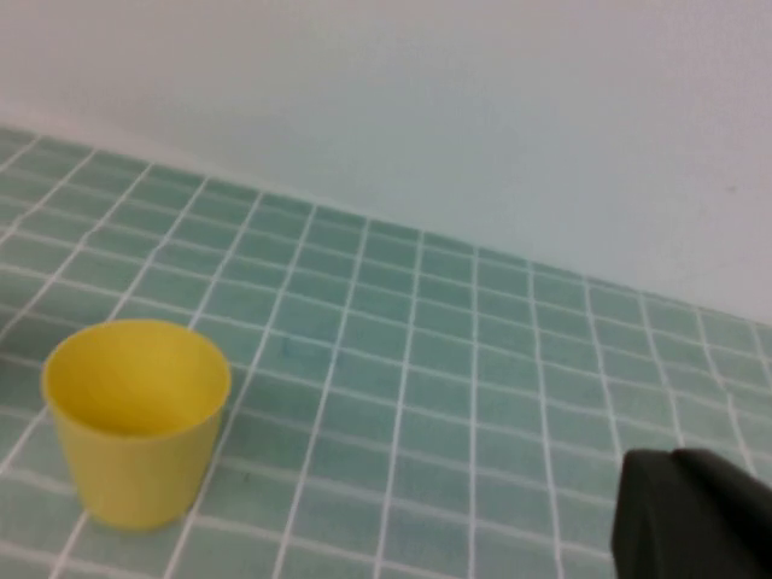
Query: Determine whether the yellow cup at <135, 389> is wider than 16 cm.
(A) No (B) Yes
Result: A
